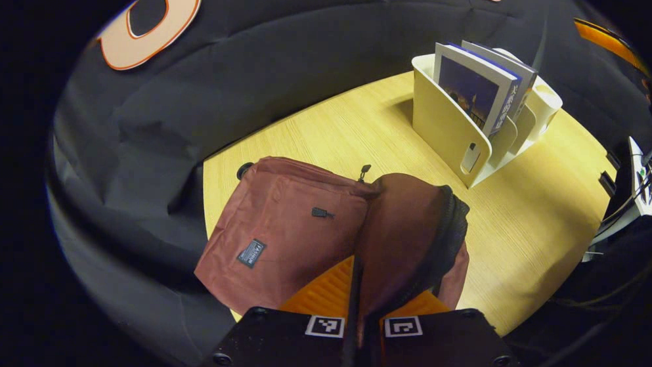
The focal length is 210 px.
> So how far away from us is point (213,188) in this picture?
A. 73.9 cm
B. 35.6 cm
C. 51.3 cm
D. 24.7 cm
C. 51.3 cm
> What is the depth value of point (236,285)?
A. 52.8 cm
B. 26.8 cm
B. 26.8 cm
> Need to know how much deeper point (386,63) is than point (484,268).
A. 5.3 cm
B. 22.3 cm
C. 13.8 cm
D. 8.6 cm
B. 22.3 cm
